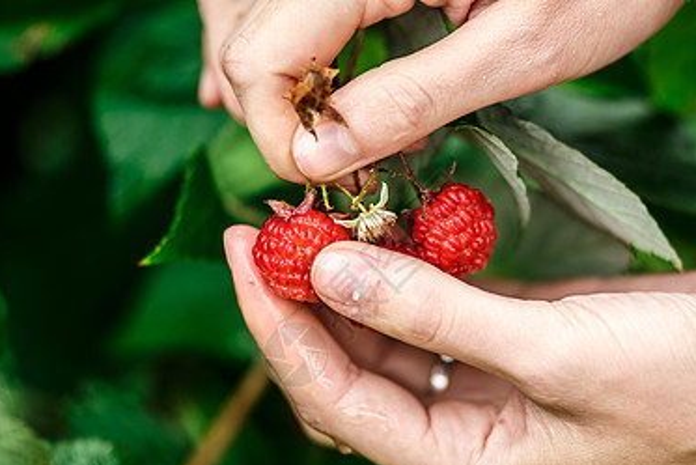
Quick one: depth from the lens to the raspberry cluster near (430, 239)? Approximately 24.1 cm
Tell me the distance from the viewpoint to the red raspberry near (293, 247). Approximately 23.4 cm
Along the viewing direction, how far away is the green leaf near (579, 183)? Approximately 23.7 cm
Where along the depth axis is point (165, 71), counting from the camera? Approximately 33.9 cm
